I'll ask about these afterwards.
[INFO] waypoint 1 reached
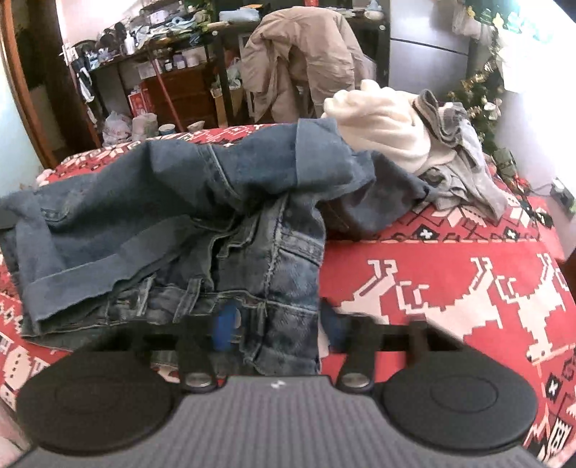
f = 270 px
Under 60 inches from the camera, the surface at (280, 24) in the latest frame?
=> yes
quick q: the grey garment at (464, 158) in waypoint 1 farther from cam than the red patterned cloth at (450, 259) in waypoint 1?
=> yes
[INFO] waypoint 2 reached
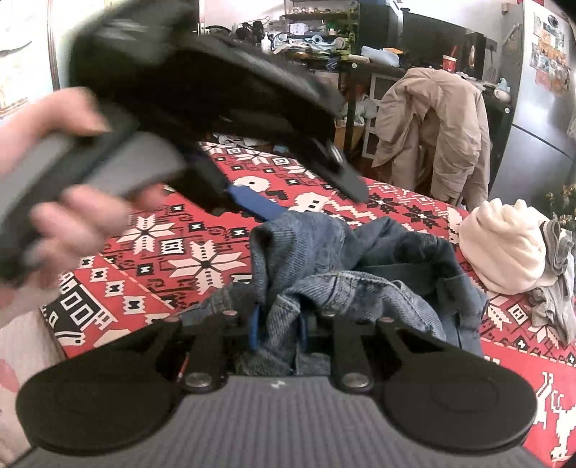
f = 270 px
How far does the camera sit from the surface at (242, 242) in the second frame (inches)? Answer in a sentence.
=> The surface at (242, 242) in the second frame lies at roughly 14.5 inches from the camera.
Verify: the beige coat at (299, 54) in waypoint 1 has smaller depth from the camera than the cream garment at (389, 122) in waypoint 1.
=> no
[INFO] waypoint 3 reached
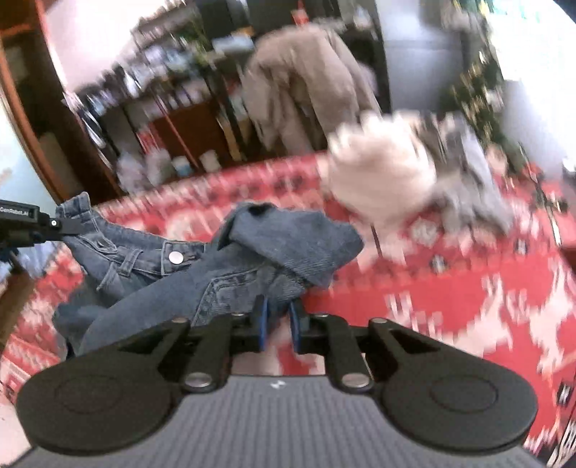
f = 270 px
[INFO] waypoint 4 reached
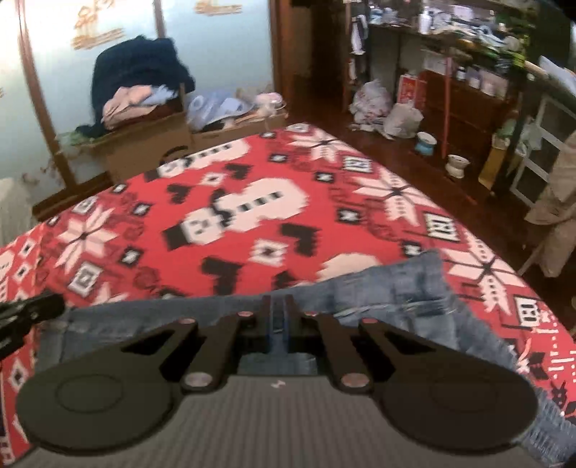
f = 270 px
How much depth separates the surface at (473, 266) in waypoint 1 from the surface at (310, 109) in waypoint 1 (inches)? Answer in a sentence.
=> Compared with the surface at (473, 266) in waypoint 1, the surface at (310, 109) in waypoint 1 is farther from the lens by 35.9 inches.
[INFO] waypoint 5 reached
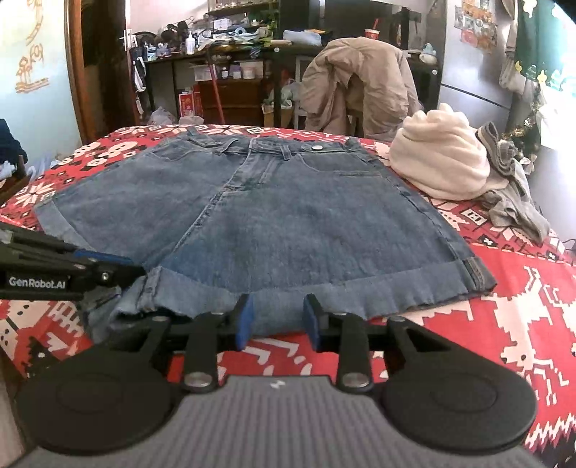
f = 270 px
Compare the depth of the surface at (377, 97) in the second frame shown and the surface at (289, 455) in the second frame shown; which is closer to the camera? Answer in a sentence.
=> Of the two, the surface at (377, 97) in the second frame shown and the surface at (289, 455) in the second frame shown, the one nearest the camera is the surface at (289, 455) in the second frame shown.
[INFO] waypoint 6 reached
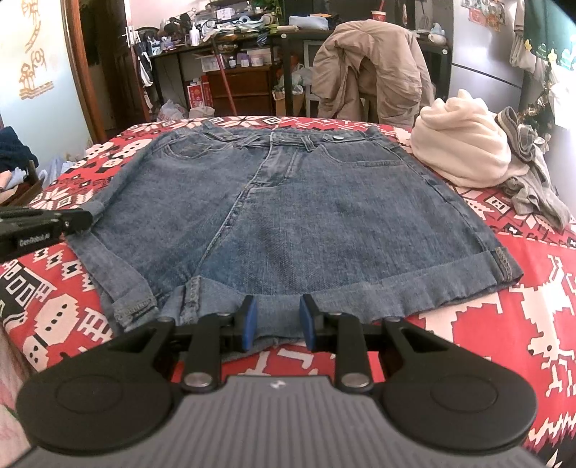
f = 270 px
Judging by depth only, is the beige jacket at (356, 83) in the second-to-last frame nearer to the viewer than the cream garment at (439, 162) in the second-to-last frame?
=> no
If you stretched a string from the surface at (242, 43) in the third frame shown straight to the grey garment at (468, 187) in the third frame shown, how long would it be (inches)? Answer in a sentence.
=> Measured point to point, the surface at (242, 43) in the third frame shown and the grey garment at (468, 187) in the third frame shown are 56.1 inches apart.
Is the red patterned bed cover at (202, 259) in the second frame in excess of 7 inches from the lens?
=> yes
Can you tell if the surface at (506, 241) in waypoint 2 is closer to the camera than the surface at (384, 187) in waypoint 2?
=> yes
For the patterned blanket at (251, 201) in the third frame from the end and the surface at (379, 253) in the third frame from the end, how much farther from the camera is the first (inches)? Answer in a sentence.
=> The additional distance from the camera to the patterned blanket at (251, 201) in the third frame from the end, beyond the surface at (379, 253) in the third frame from the end, is 2.1 inches.
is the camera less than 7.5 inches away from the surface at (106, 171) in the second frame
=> yes
